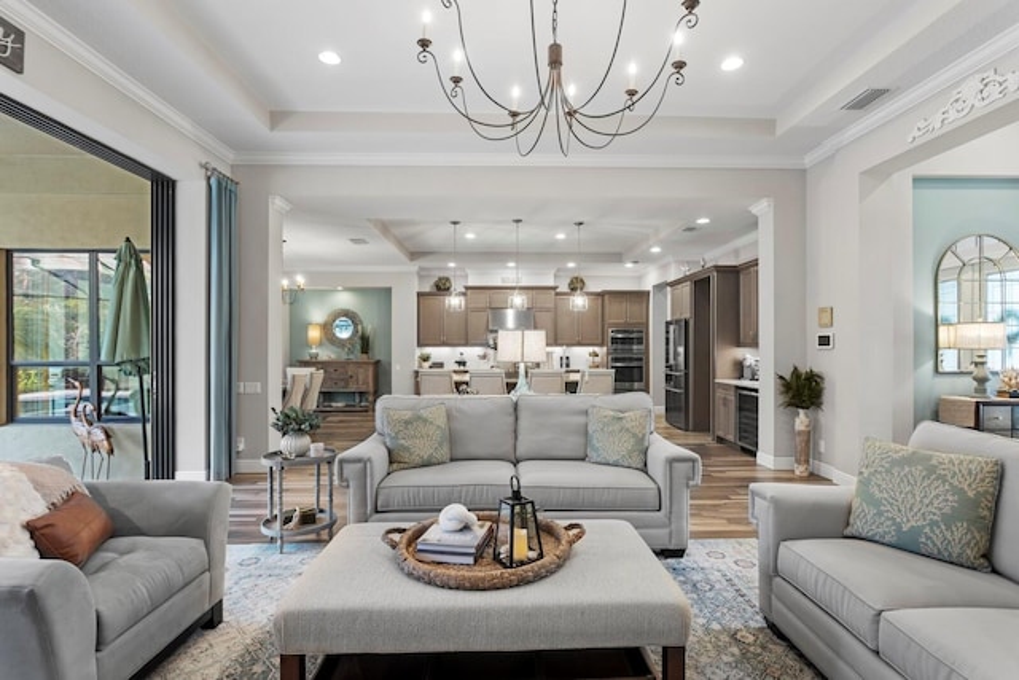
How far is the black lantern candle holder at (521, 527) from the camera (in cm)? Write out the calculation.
Edges: (511, 476), (524, 565)
Actual size ≈ 33.2 cm
Size in pixels = sqrt((524 - 511)^2 + (565 - 476)^2) = 90 px
Focal length ≈ 570 px
Depth = focal length * actual size / size in pixels = 570 * 33.2 / 90 = 210.3 cm
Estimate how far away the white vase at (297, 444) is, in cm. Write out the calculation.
Edges: (279, 445), (311, 445)
Actual size ≈ 19.6 cm
Size in pixels = 311 - 279 = 32 px
Depth = focal length * actual size / size in pixels = 570 * 19.6 / 32 = 349.1 cm
